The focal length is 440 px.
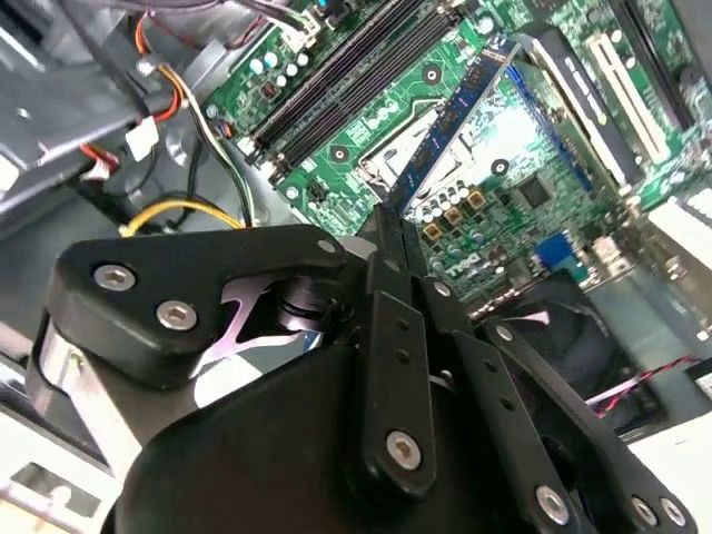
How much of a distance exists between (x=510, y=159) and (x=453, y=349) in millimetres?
222

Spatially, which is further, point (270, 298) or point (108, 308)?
point (270, 298)

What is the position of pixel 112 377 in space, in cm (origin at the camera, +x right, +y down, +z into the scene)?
(-4.0, 1.9, 7.2)

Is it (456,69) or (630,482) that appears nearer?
(630,482)

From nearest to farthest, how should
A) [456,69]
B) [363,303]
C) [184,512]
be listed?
[184,512], [363,303], [456,69]

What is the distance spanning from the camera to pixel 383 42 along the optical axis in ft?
0.831

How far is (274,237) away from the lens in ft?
0.357

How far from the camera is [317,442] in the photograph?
6.8 centimetres

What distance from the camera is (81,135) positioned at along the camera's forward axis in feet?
0.589

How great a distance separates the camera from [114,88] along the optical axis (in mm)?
215

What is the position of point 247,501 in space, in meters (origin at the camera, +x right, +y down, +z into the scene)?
(-0.014, 0.030, 0.056)

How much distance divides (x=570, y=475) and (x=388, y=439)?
2.15 inches

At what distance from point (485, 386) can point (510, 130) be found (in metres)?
0.231

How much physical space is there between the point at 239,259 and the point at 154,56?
20.8cm

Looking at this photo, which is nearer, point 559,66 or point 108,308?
point 108,308

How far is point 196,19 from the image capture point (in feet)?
0.884

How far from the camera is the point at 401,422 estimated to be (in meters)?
0.069

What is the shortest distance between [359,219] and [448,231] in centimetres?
6.4

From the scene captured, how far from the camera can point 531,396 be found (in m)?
0.109

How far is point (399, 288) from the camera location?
4.49 inches

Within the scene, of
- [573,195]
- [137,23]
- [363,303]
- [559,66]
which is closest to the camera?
[363,303]

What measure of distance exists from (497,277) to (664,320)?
0.118 metres

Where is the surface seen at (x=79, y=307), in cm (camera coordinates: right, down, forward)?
(-4.4, 0.7, 6.9)
